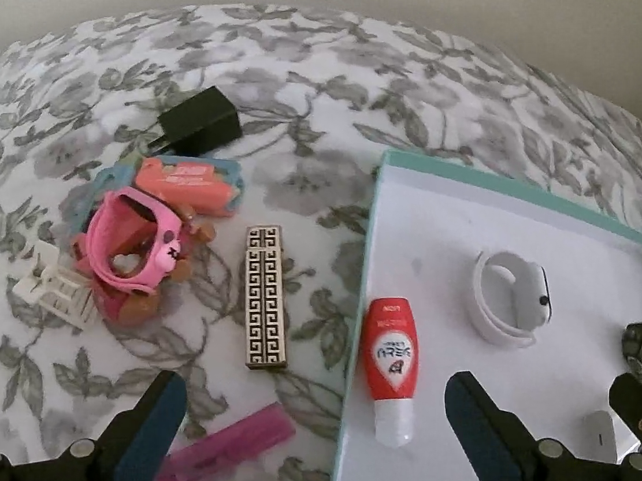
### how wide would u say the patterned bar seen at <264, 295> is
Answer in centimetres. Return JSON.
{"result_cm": 2.0}

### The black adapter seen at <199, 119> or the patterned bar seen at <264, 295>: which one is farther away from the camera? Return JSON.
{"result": "black adapter"}

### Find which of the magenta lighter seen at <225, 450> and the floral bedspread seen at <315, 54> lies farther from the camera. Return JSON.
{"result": "floral bedspread"}

